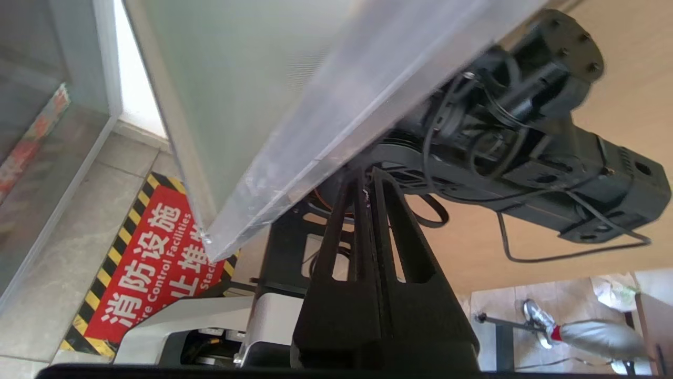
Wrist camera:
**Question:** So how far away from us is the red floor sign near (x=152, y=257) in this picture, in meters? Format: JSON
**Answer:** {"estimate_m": 1.134}

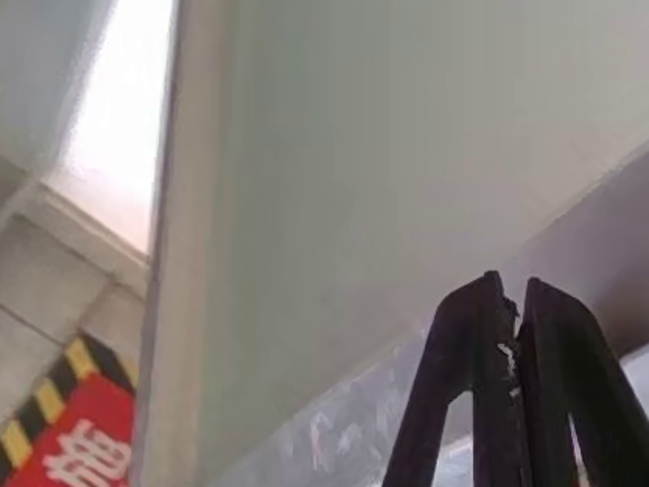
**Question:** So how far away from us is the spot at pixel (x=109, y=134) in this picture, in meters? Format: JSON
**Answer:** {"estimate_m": 1.230}

